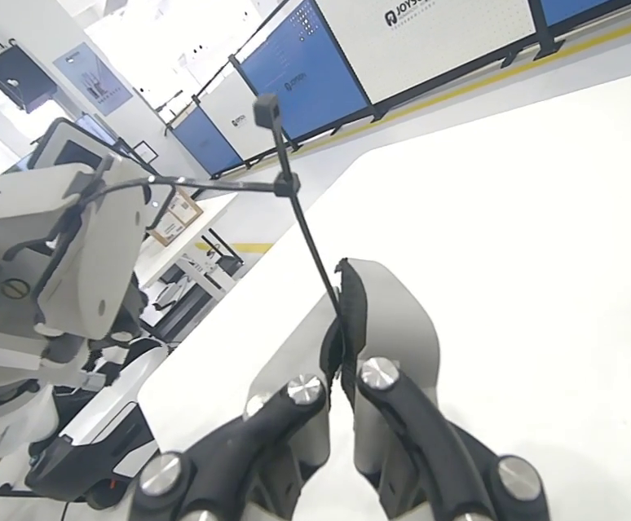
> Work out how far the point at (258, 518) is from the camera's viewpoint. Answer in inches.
I'd estimate 2.4 inches.
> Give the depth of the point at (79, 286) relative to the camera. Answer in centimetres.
Around 12.1 centimetres.
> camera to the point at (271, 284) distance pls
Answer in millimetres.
522 millimetres from the camera.
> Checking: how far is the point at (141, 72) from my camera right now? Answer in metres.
Somewhere near 4.611 metres.
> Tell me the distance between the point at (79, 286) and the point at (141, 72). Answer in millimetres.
roughly 5286 millimetres
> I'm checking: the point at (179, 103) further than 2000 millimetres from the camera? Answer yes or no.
yes
